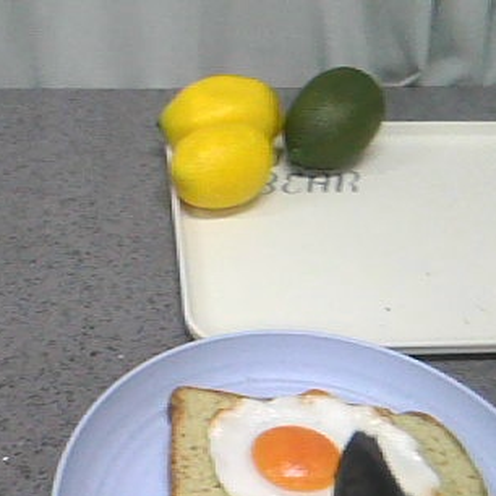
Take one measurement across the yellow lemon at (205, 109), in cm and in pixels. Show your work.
Physical size ≈ 8.4 cm
Endpoints: (163, 112), (280, 104)
Size in the image = √((280 − 163)² + (112 − 104)²) = 117 px
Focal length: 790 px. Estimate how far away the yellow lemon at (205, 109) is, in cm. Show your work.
Distance = focal length × physical size ÷ size in the image = 790 × 8.4 ÷ 117 = 56.7 cm
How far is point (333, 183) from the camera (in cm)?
58.9
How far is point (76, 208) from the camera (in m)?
0.566
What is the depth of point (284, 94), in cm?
70.7
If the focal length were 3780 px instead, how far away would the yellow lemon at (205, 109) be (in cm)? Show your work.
Distance = focal length × physical size ÷ size in the image = 3780 × 8.4 ÷ 117 = 271.4 cm
